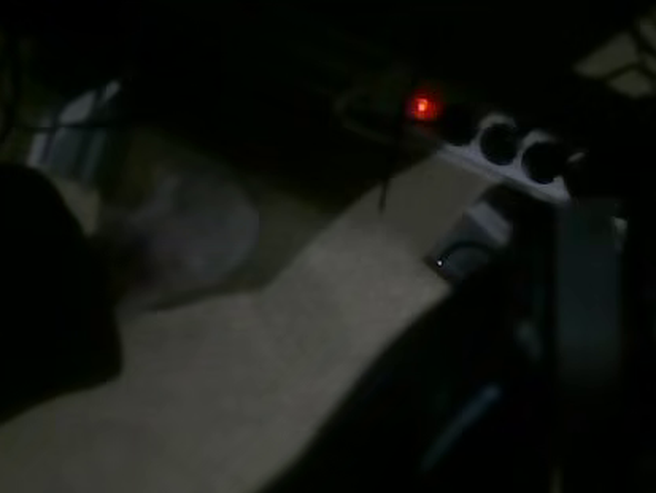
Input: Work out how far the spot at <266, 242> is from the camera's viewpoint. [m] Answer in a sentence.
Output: The estimated depth of the spot at <266, 242> from the camera is 0.932m.
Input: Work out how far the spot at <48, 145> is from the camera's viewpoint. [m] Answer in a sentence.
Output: The estimated depth of the spot at <48, 145> from the camera is 0.953m.
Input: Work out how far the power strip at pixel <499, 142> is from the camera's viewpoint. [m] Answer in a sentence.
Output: The estimated depth of the power strip at pixel <499, 142> from the camera is 0.804m.
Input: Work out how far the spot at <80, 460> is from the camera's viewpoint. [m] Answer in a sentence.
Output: The estimated depth of the spot at <80, 460> from the camera is 1.053m.
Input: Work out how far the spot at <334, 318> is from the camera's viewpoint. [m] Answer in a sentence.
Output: The estimated depth of the spot at <334, 318> from the camera is 0.940m.
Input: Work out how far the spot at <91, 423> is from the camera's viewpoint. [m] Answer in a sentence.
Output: The estimated depth of the spot at <91, 423> from the camera is 1.042m.
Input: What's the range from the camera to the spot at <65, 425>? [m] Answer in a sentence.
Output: Along the camera's viewing axis, the spot at <65, 425> is 1.051m out.
